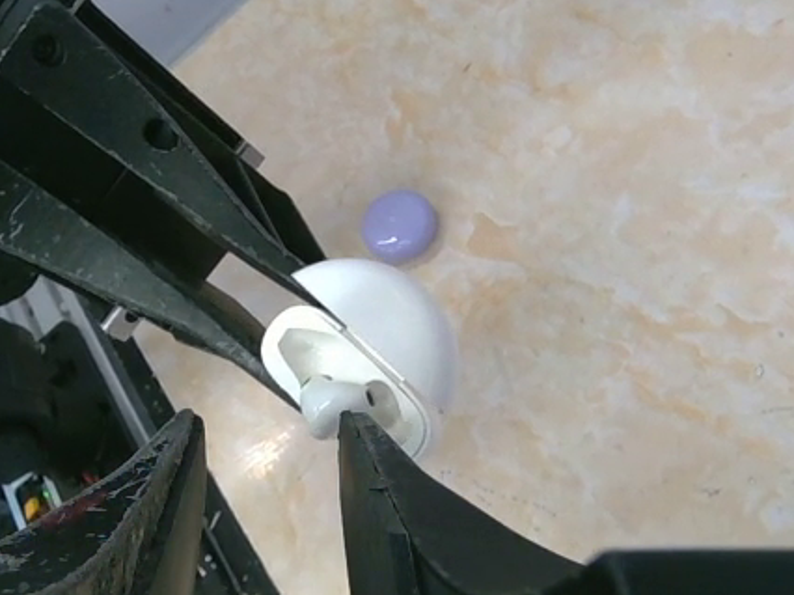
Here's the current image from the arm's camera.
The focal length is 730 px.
1. How wide is the lavender disc @ (403, 221), so I know how far to open the claw? In cm, please.
4.9 centimeters
2. At what distance from the camera does the lavender disc @ (403, 221) appear? In cm, please.
47.3 centimeters
